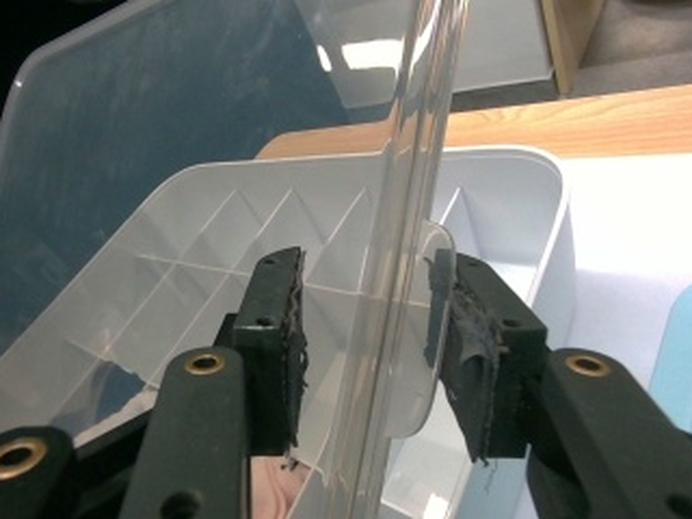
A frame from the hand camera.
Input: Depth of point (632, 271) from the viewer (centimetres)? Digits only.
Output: 23.6
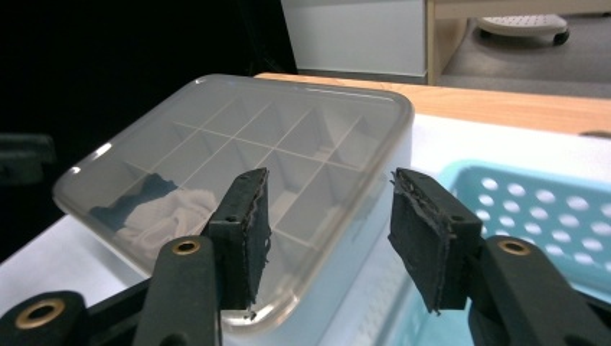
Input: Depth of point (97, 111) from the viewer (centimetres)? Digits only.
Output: 99.3
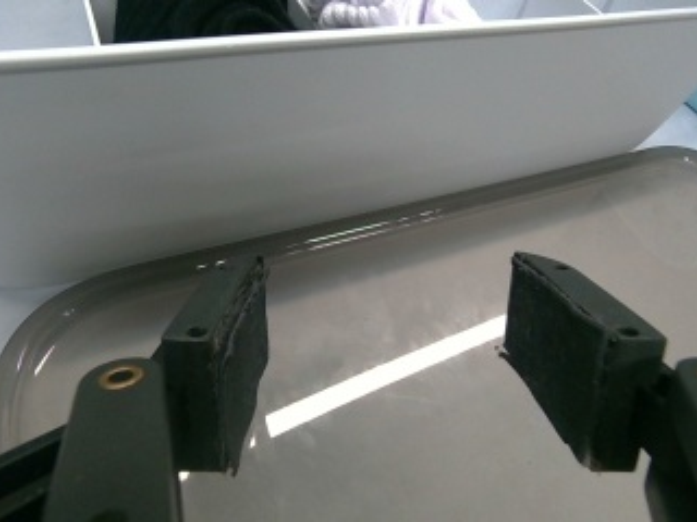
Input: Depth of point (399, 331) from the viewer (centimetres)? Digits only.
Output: 15.0
